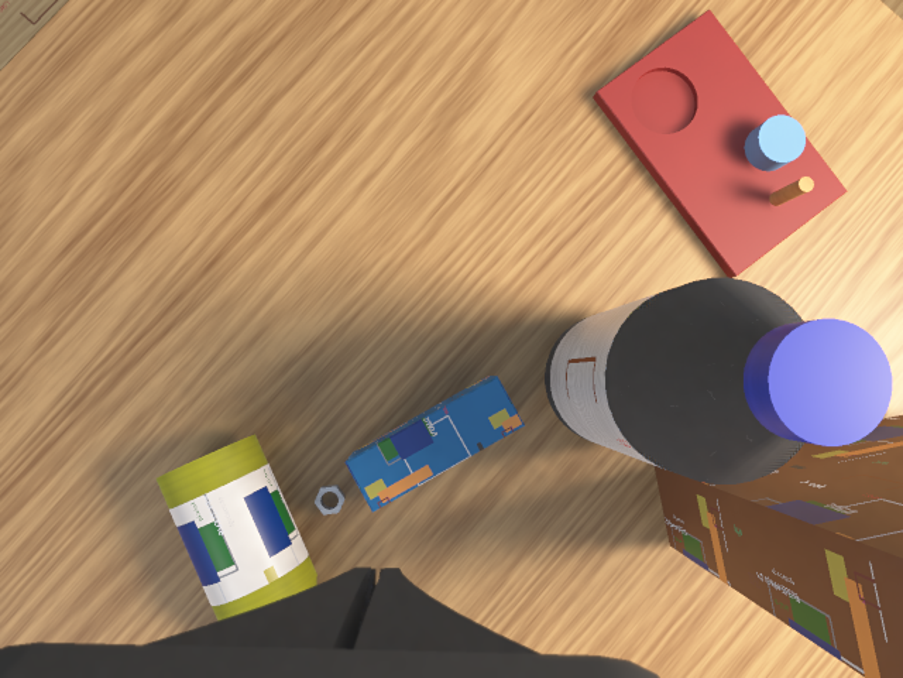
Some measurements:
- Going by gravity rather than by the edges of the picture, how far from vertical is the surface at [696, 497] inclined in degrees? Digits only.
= 0
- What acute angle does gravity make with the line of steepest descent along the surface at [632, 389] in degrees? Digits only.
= 27
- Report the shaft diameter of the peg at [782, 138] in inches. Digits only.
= 1
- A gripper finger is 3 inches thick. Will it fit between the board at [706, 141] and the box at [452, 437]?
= Yes
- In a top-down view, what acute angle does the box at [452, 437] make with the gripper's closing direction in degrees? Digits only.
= 31
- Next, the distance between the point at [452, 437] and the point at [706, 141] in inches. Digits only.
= 8
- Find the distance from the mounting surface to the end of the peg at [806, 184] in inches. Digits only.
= 1
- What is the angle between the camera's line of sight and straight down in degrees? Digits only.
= 4
